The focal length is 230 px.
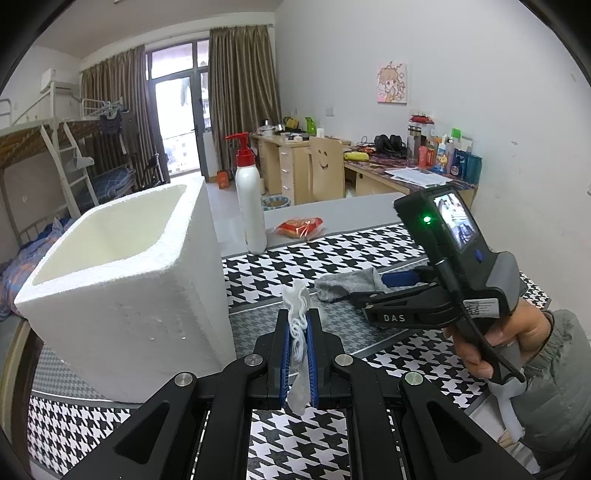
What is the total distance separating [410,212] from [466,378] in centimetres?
20.2

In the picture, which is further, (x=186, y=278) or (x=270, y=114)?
(x=270, y=114)

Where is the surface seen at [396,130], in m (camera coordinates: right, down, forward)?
(0.680, -0.871, 1.282)

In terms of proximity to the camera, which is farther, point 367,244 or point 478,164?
point 478,164

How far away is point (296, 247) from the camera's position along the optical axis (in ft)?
1.313

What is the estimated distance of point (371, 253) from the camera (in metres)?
0.378

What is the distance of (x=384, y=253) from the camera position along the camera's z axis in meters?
0.376

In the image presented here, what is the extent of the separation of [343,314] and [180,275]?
0.216m

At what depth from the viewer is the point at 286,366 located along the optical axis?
8.1cm

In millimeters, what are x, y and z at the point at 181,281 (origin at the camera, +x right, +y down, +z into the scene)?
(-59, 12, 105)

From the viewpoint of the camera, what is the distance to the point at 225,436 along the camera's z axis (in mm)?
43

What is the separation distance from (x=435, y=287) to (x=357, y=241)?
0.854 ft

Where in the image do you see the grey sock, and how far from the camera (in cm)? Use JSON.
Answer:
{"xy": [347, 284], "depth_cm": 28.6}

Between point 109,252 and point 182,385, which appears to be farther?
point 109,252

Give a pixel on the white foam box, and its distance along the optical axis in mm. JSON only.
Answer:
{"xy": [122, 281], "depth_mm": 89}

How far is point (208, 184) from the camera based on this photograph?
3411 mm

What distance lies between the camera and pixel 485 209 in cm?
85.1

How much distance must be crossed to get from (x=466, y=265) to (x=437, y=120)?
132.8 cm

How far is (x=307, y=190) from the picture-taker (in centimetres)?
190.2
